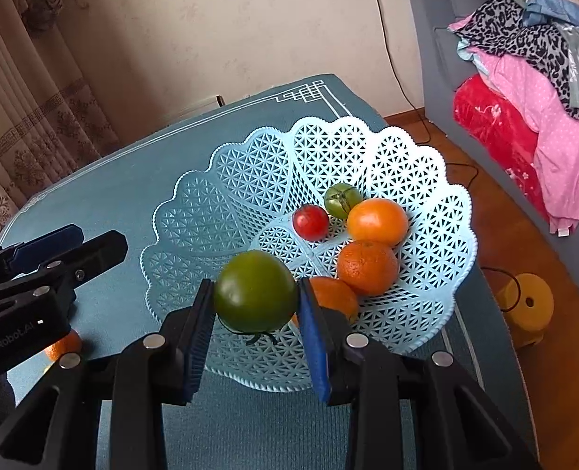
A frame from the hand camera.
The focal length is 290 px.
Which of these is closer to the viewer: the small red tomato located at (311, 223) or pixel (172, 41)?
the small red tomato located at (311, 223)
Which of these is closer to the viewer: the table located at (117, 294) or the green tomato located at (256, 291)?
the green tomato
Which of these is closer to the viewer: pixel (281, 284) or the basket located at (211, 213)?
pixel (281, 284)
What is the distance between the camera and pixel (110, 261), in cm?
roughly 12.9 cm
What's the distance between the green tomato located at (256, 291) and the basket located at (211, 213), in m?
roughly 0.143 m
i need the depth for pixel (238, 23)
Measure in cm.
roughly 102.3 cm
